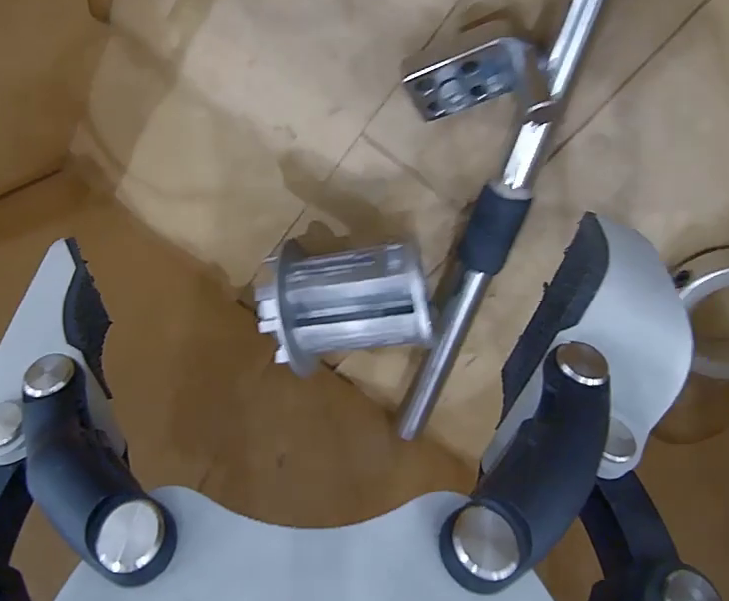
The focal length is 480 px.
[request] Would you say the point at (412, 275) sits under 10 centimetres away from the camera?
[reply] No.
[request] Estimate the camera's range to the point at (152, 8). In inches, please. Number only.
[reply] 6.8
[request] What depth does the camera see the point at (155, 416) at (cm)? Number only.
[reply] 19.2
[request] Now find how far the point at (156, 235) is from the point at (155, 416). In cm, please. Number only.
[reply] 9.2
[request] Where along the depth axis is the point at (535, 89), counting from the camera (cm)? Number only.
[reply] 13.6
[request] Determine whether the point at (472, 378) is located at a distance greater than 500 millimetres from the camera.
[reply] No.
